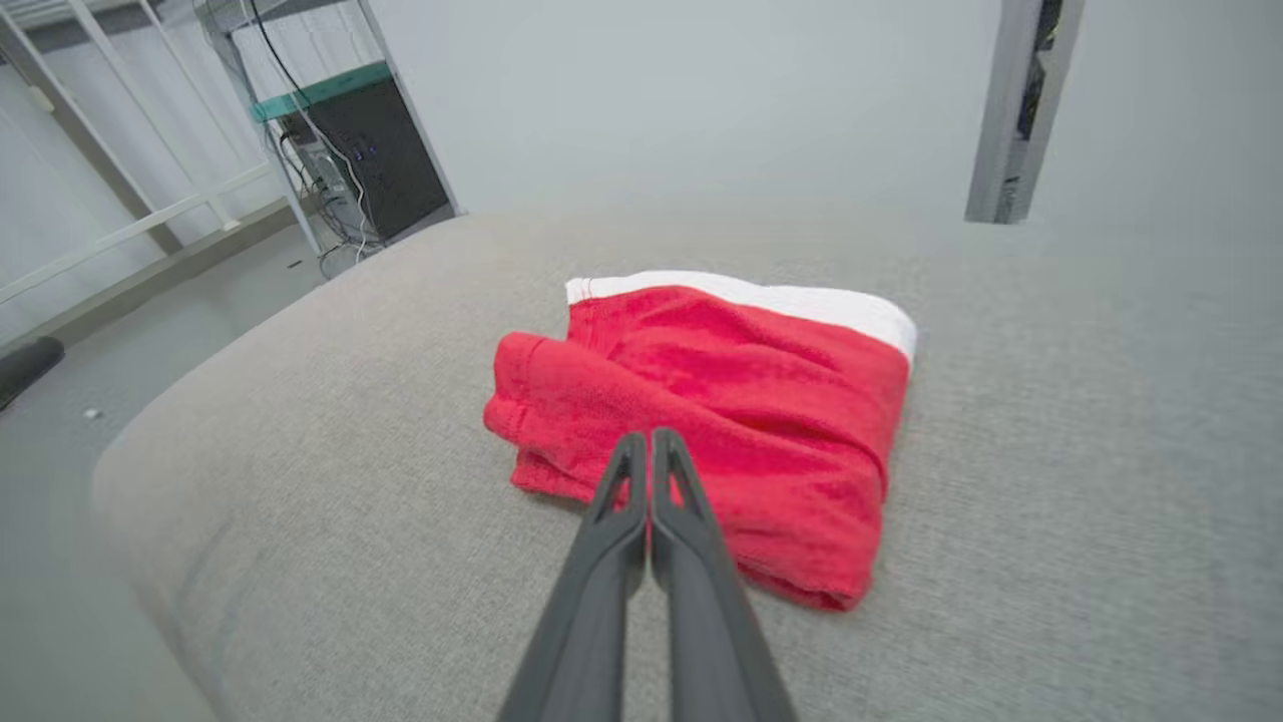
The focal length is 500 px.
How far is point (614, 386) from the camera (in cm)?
19.7
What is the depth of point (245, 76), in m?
1.290
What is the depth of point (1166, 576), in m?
0.153
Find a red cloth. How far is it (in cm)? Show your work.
Pixel: (743, 401)
Opposite edges: (494, 386), (888, 460)
Size in the image = √((888 - 494)² + (460 - 386)²) = 401 px
Actual size ≈ 16.2 cm
Depth = focal length × actual size / size in the image = 500 × 16.2 / 401 = 20.2 cm
